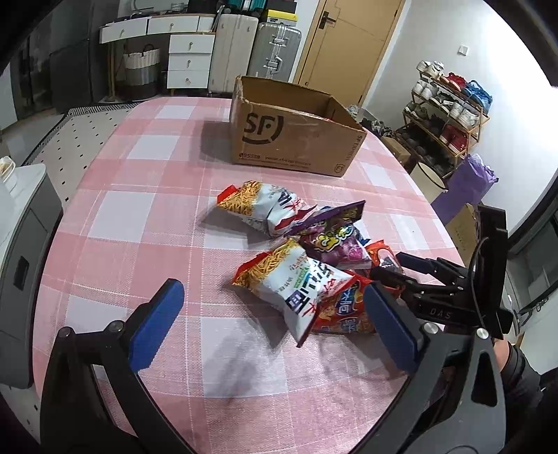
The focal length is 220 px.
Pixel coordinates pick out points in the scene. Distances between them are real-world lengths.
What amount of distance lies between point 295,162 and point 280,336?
0.264m

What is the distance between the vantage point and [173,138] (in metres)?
0.352

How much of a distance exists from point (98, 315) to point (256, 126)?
309 millimetres

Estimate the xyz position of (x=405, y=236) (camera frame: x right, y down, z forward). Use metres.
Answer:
(0.236, 0.024, 0.338)

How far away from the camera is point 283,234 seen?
0.245 m

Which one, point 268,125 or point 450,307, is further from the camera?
point 268,125

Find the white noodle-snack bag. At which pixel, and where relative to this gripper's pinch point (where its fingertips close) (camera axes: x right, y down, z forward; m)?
(293, 279), offset (0.017, 0.013, 0.048)

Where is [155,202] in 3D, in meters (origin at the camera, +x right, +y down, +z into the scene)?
(-0.156, -0.027, 0.256)

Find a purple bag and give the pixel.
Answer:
(467, 185)

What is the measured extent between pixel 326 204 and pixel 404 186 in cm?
27.9

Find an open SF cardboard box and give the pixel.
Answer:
(293,136)

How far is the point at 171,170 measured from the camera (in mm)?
298

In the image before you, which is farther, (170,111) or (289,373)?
(170,111)

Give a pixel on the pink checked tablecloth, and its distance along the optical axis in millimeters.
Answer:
[146,224], 232 millimeters

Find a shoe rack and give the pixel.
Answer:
(450, 115)

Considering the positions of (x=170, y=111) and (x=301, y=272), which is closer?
(x=301, y=272)

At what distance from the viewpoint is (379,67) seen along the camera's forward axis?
2.095 meters

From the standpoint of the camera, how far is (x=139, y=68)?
1.167m

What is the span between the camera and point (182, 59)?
125.1cm

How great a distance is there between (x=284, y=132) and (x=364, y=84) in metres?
2.910

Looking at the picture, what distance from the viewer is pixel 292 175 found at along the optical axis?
35.6 centimetres

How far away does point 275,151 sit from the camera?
1.069ft
